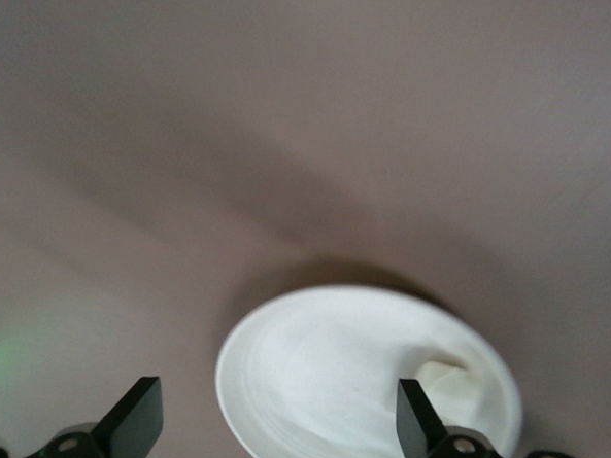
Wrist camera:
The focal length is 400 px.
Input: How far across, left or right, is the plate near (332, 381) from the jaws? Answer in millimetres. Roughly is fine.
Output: right by 31 millimeters
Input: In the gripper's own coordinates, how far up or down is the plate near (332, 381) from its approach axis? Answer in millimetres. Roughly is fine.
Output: down by 44 millimeters
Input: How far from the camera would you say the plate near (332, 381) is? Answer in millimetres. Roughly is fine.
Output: 293 millimeters
